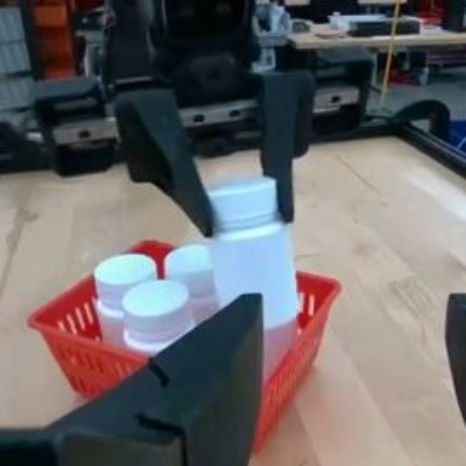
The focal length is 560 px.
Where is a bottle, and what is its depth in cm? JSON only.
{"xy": [252, 241], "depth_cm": 26.2}
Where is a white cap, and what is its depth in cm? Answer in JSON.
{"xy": [129, 269], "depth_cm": 33.2}
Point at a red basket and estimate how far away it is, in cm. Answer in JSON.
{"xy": [97, 364], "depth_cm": 30.2}
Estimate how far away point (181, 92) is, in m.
0.296
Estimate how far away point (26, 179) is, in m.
0.663
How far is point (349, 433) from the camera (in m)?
0.307
